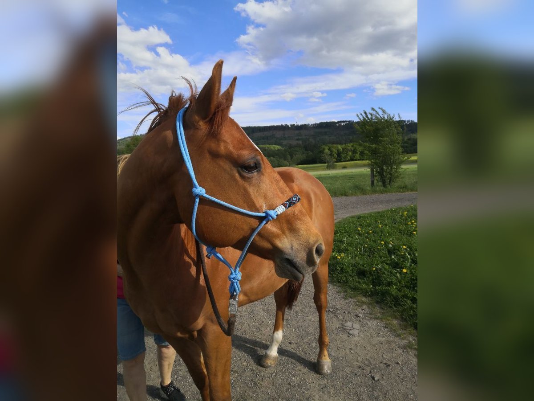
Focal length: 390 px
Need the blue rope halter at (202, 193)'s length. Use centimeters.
54.0
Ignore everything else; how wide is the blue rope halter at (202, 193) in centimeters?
32.5
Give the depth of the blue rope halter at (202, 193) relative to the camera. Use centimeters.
110.1
